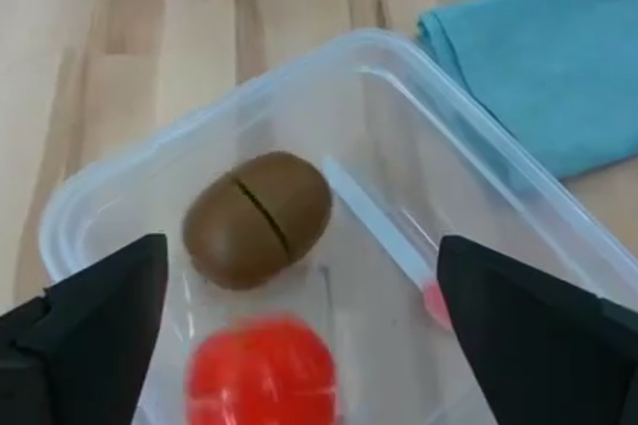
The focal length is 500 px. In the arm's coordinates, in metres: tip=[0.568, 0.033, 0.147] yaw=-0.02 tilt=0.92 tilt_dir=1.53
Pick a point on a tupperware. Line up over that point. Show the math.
Tupperware: pixel (500, 218)
Going straight down, the gripper lands at: (278, 366)
Offset right in the picture ≈ 0.112 m
Offset up in the picture ≈ 0.069 m
Picture right, in the arm's axes = (cos(yaw), sin(yaw)) = (cos(-0.02), sin(-0.02)) = (1.000, -0.020)
Picture up, in the arm's axes = (-sin(yaw), cos(yaw)) = (0.020, 1.000)
Move = offset right × picture right + offset up × picture up = 0.112 × (1.000, -0.020) + 0.069 × (0.020, 1.000) = (0.113, 0.067) m
New position = tip + move = (0.568, 0.033) + (0.113, 0.067) = (0.681, 0.100) m
Distance to move = √(0.113² + 0.067²) = 0.131 m
Lined up before the move (within 0.02 m)? 0.131 ≥ 0.02, so no
